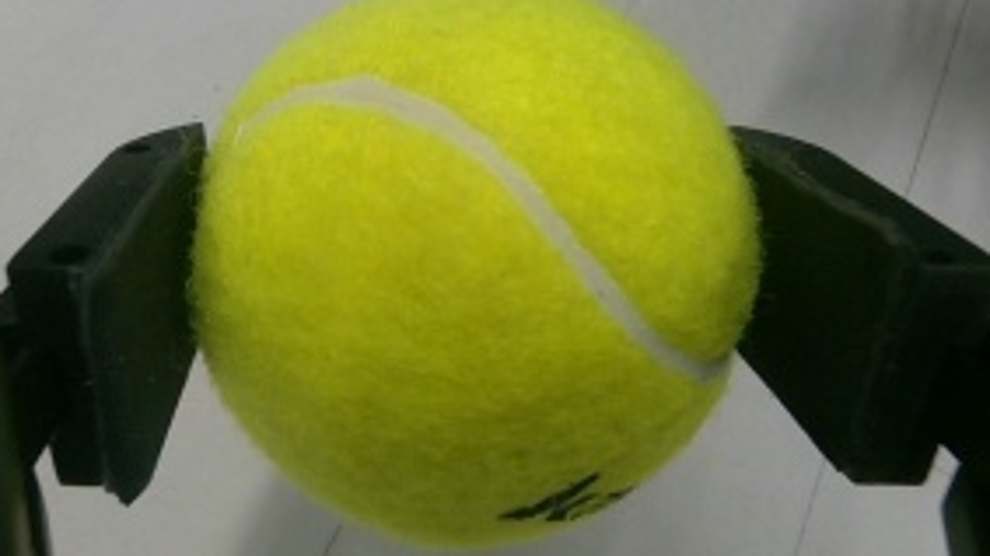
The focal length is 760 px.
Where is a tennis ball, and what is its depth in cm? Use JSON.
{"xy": [477, 246], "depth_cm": 7.6}
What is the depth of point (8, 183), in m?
0.177
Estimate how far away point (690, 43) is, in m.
0.223
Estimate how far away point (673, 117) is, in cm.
8.5
